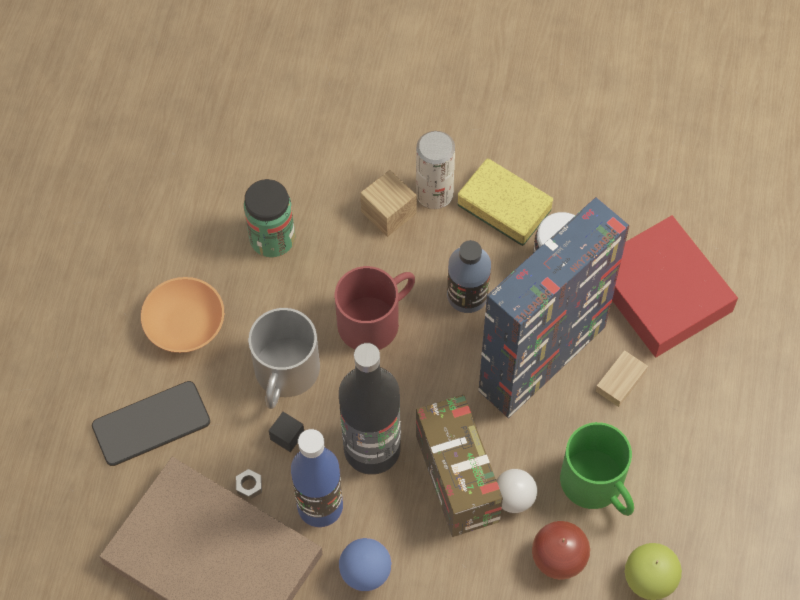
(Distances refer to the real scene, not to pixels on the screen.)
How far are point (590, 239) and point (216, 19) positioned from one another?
79.7cm

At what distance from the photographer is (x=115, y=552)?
2202 mm

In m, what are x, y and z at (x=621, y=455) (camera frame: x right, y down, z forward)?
(0.288, 0.202, 2.245)

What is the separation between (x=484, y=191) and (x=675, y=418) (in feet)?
1.37

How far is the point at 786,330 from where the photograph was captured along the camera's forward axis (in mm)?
2370

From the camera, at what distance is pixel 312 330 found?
228.3cm

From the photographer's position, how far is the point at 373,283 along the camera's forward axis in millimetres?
2351

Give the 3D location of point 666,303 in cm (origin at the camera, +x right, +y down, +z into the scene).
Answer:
(36.2, 0.5, 233.9)

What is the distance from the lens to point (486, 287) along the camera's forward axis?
2341 millimetres

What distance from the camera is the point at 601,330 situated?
2368 mm

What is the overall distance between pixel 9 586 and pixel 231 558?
11.44 inches

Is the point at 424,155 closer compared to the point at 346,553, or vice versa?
the point at 346,553

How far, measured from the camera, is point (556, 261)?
2087 mm

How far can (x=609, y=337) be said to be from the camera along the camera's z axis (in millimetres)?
2367

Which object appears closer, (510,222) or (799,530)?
(799,530)

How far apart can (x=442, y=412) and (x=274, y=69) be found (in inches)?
25.37
